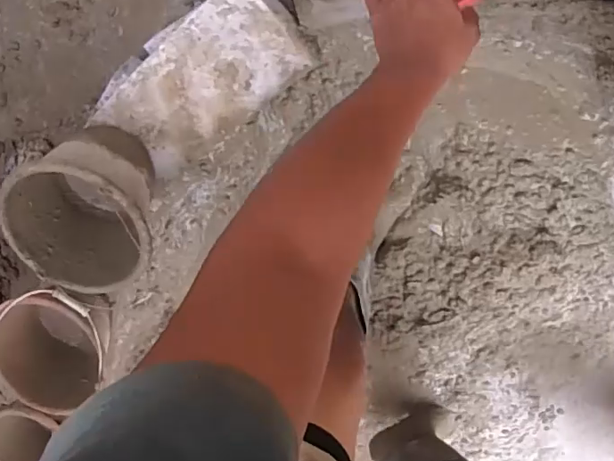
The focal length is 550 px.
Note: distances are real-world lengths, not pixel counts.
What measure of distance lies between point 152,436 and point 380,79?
0.308m

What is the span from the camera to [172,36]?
0.857 meters

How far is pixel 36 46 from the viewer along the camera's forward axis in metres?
1.074

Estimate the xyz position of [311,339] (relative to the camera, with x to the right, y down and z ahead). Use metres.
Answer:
(0.002, 0.050, 0.249)

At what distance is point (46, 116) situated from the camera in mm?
1157

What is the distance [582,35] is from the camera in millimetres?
807

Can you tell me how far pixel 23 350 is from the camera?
1125mm

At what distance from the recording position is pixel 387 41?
1.455 ft

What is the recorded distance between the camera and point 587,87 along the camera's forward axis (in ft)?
2.850

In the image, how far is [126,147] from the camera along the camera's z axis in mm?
932

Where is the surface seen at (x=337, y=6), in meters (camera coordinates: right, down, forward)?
(0.039, -0.358, 0.821)

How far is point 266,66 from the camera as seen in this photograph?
869 millimetres

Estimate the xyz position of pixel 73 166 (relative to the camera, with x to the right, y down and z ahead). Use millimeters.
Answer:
(-355, -109, 781)
